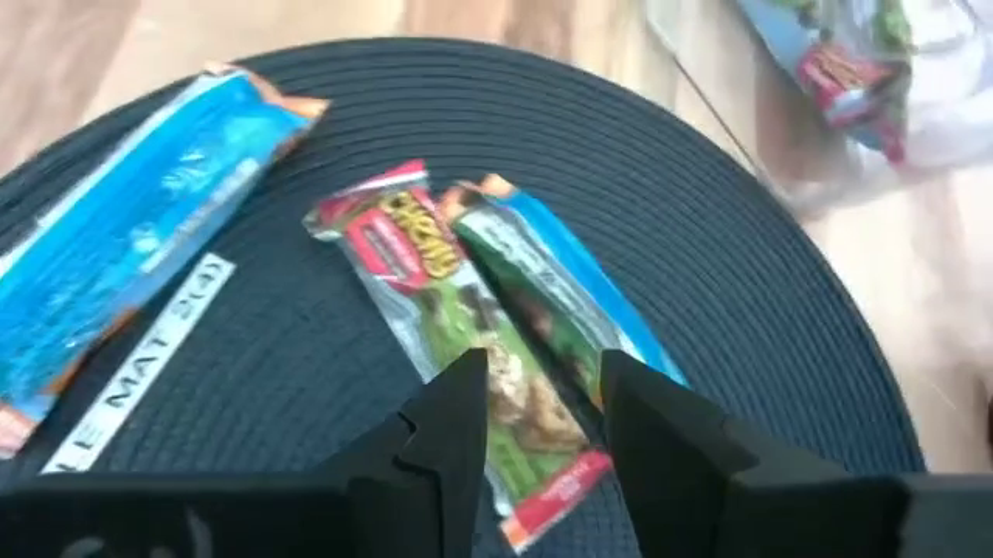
What is the depth value of the blue-edged bar seen at (574, 303)? Tell me briefly.
Answer: Roughly 0.172 meters.
Should the jaws be shifted right to match up with the blue-edged bar seen at (574, 303)? Answer yes or no.
Answer: yes
